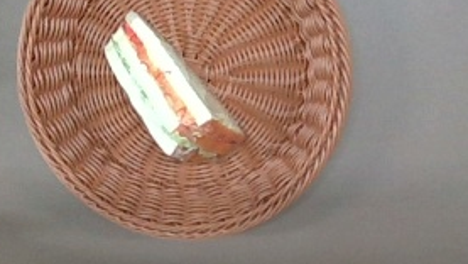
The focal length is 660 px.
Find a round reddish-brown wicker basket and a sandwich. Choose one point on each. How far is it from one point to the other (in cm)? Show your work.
Round reddish-brown wicker basket: at (279, 170), depth ≈ 61.8 cm
Sandwich: at (169, 92), depth ≈ 53.0 cm
Gap in the image plane ≈ 10.9 cm
Depth gap = 61.8 - 53.0 = 8.8 cm
Distance = √(gap in the image plane² + depth gap²) = √(10.9² + 8.8²) = 14.0 cm
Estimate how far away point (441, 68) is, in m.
0.620
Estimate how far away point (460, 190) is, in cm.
65.0
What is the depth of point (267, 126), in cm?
62.3
